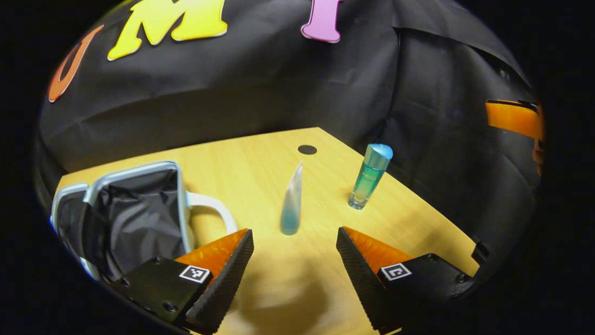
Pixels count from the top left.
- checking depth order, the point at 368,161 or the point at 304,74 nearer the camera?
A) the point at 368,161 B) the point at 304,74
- A
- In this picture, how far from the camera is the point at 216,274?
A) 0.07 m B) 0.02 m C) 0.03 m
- A
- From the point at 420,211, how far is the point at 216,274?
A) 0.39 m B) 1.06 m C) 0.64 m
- A
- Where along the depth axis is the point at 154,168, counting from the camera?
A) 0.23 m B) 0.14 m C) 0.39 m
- A
